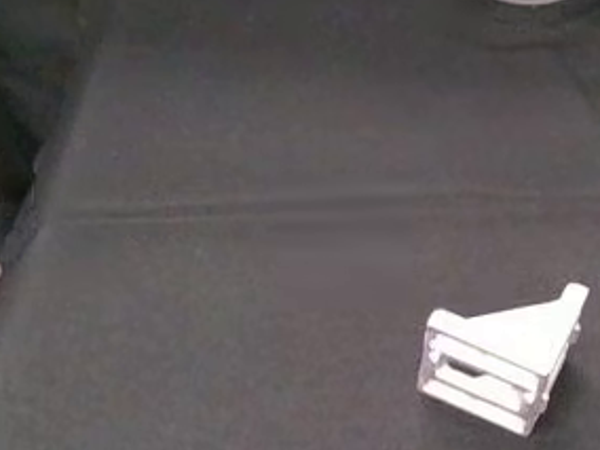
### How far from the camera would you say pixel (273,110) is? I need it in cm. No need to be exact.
39 centimeters

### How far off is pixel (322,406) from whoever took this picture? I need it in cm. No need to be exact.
27 centimeters

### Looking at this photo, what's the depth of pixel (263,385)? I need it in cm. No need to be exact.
27 centimeters

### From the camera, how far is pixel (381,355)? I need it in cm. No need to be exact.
28 centimeters

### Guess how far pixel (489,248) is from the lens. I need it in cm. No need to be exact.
32 centimeters

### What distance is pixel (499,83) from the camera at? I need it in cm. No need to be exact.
41 centimeters

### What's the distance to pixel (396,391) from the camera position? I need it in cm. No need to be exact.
27 centimeters

